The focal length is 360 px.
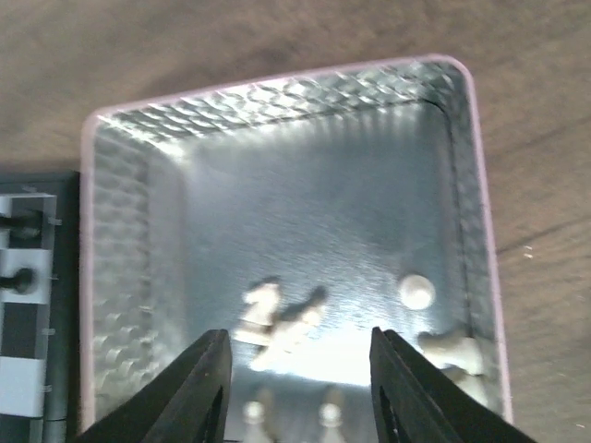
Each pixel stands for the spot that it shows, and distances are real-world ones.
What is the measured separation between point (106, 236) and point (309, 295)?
0.11m

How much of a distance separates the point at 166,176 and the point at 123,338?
0.09 metres

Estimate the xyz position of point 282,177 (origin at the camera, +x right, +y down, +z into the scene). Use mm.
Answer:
(-6, -24, 198)

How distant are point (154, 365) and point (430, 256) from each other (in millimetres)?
162

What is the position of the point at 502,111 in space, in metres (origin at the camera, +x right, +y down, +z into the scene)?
(0.104, -0.055, 0.177)

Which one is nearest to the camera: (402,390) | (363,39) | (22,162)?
(402,390)

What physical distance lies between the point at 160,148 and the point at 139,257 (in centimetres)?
6.7

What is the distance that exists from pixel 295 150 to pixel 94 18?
168mm

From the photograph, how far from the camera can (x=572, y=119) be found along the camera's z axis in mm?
170

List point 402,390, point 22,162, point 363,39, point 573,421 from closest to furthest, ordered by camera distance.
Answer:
point 402,390 → point 573,421 → point 363,39 → point 22,162

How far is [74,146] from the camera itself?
9.10 inches

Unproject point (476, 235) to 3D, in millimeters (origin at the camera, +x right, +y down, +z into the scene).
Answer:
(75, 6, 147)

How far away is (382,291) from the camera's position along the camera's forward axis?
0.18 meters

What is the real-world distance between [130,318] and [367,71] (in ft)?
0.55

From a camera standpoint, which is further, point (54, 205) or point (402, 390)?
point (54, 205)

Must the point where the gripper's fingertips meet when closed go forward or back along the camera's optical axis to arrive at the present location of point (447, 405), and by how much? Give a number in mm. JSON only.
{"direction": "back", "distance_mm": 38}

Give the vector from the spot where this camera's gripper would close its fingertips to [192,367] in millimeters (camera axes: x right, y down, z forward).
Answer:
(-22, -5, -24)

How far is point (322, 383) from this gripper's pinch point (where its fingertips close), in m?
0.10

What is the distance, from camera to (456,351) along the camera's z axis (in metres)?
0.16

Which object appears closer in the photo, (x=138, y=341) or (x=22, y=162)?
(x=138, y=341)

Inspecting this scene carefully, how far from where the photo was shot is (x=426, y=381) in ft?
0.21

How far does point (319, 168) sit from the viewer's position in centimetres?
19.4

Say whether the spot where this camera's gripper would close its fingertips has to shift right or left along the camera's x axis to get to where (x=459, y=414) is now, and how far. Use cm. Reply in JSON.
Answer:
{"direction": "right", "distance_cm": 2.4}

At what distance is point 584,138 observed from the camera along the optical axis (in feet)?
0.55

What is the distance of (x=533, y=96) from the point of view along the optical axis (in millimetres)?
174

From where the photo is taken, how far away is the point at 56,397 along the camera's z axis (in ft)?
0.66

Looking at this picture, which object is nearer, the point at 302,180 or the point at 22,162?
the point at 302,180
